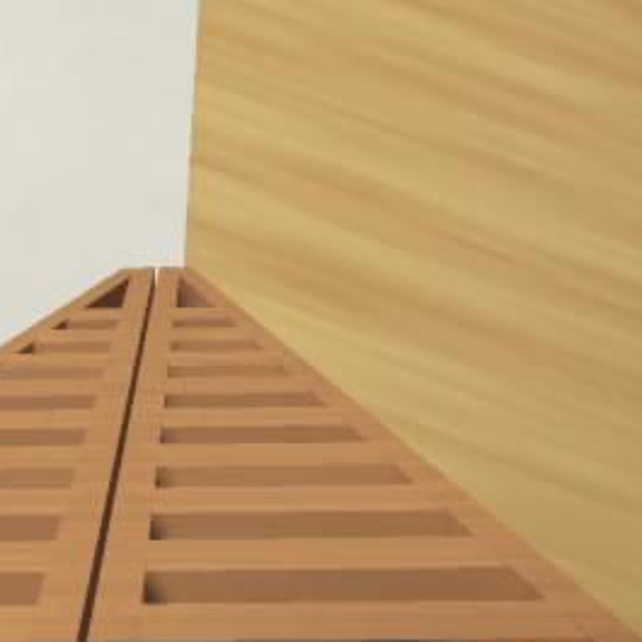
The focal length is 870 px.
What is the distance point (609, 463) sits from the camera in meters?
0.20

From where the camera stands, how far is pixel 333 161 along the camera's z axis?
19.9cm

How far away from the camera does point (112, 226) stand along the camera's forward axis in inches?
7.52

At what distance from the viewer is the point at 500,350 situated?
0.20 meters

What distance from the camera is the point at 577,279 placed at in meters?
0.20

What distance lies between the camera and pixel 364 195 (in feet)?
0.66

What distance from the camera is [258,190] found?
19.6 centimetres
